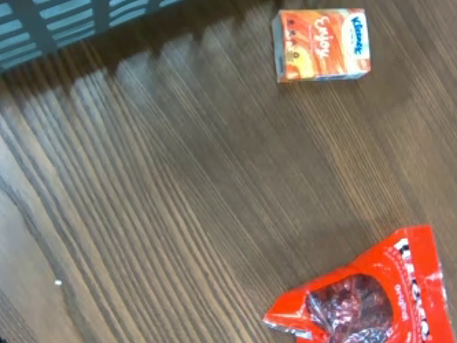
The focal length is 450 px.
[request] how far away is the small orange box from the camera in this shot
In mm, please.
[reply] 346 millimetres.
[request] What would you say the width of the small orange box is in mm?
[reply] 52 millimetres.
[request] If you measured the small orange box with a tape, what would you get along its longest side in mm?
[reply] 76 millimetres.
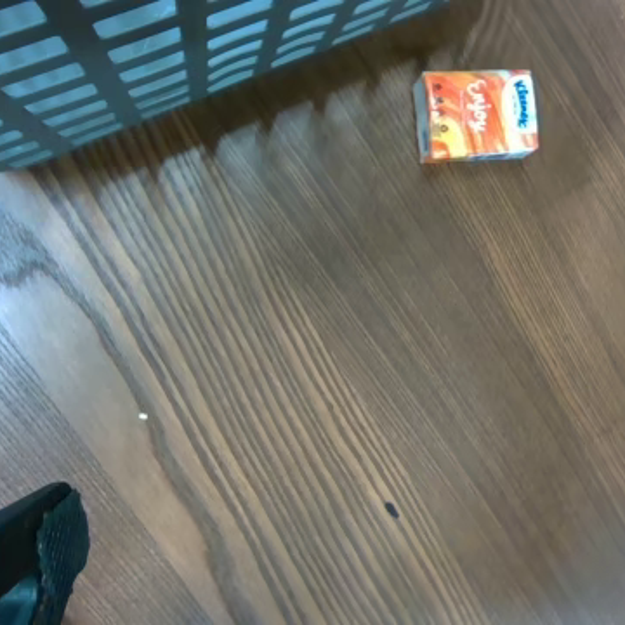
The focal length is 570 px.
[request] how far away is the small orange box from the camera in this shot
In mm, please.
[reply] 346 millimetres.
